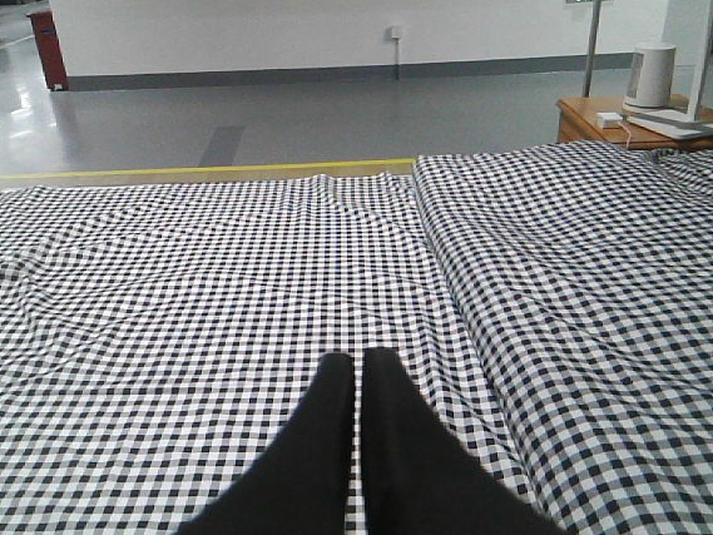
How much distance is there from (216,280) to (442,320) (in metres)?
0.396

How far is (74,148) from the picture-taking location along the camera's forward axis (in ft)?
11.096

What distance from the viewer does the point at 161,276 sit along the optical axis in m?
1.088

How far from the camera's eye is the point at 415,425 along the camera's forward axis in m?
0.089

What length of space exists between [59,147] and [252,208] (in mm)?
2579

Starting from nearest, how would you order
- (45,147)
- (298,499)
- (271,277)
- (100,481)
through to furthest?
(298,499)
(100,481)
(271,277)
(45,147)

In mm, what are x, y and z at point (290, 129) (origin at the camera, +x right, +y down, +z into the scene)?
(-381, -794, 3524)

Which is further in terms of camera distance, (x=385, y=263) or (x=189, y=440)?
(x=385, y=263)

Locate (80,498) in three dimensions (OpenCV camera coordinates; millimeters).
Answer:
(-293, 245, 678)

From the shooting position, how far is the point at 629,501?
55.0cm

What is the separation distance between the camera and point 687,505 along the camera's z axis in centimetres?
53.8

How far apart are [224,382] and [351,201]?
2.041 ft

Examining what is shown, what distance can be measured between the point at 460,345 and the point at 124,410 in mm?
452

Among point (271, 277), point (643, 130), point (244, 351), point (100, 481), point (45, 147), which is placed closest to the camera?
point (100, 481)

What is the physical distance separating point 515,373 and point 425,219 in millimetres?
519

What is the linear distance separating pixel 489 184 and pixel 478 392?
0.554 m

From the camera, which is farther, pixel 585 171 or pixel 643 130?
pixel 643 130

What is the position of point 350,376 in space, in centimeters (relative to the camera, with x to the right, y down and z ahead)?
(-0.1, 1.8, 10.3)

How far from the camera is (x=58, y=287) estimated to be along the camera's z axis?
1.065m

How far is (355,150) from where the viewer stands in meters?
3.161

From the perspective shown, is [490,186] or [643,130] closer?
[490,186]

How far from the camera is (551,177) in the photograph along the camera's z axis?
120.6 cm

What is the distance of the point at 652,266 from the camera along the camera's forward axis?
88.2cm
